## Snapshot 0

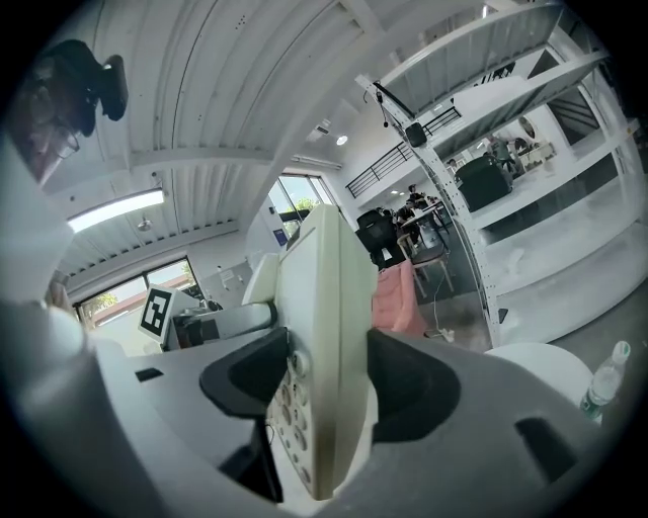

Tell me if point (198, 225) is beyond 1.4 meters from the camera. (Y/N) Y
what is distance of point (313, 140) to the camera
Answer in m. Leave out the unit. 5.50
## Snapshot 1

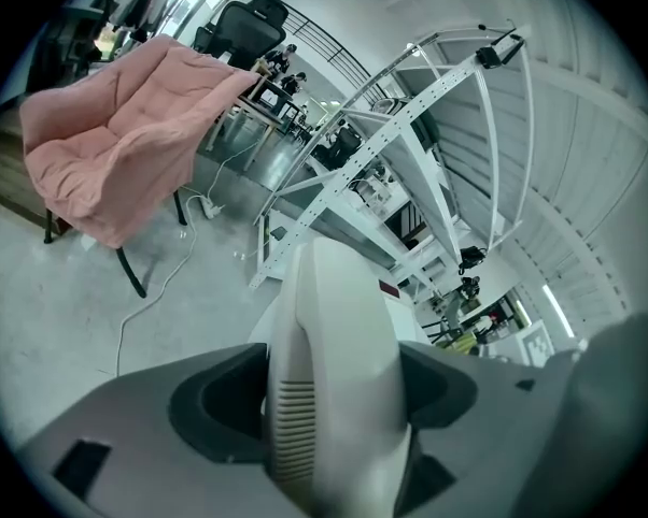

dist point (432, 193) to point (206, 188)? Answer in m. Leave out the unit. 1.36
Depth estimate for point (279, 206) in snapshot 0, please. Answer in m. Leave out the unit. 4.59
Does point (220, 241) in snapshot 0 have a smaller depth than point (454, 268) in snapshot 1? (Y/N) Y
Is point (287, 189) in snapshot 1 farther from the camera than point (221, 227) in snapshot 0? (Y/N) N
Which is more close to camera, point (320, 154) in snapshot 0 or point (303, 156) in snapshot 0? point (303, 156) in snapshot 0
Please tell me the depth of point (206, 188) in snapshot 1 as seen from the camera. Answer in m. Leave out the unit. 0.93
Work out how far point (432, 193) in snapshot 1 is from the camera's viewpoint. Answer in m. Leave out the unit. 0.65
